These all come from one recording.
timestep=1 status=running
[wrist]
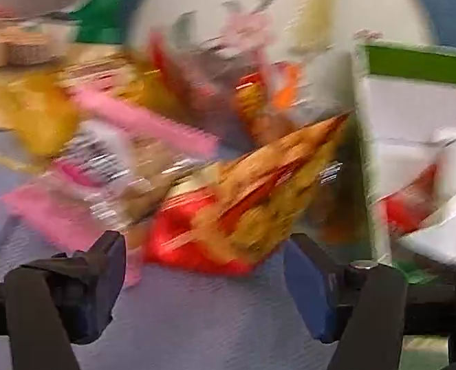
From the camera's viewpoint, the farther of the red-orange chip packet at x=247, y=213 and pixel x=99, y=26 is pixel x=99, y=26.
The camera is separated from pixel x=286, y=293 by 22.3 centimetres.
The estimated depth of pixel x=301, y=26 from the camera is 29.5 centimetres.
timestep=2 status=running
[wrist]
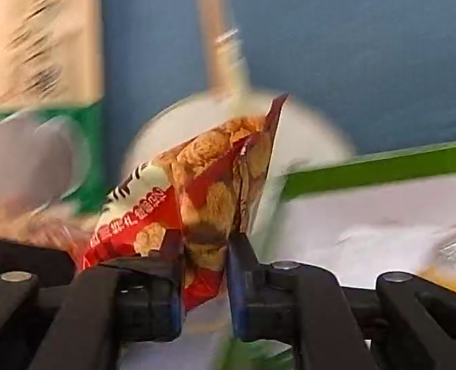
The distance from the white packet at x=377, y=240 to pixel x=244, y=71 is 17.5 centimetres.
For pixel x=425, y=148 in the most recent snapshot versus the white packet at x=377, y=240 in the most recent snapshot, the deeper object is pixel x=425, y=148 in the most recent snapshot.
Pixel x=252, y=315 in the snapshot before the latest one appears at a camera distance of 21.1 centimetres.
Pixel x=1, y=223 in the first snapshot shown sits 23.3 centimetres from the camera.
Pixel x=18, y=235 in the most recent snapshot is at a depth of 39.2 centimetres.
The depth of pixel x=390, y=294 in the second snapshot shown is 8.5 centimetres.
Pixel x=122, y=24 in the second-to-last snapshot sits 30.9 centimetres from the camera.
